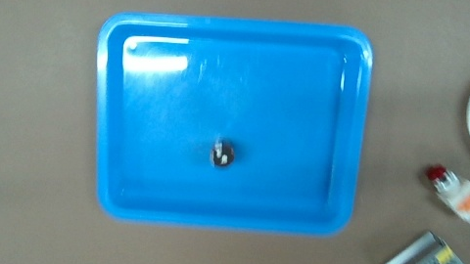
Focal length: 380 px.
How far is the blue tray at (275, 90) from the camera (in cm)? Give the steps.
Physical size: about 33.5 cm
Opposite edges: (97, 115), (362, 132)
Size in the image = sqrt((362 - 97)^2 + (132 - 115)^2) = 266 px
Depth = focal length * physical size / size in the image = 380 * 33.5 / 266 = 47.9 cm
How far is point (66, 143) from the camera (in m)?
0.515
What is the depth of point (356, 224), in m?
0.527
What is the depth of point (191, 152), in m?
0.512
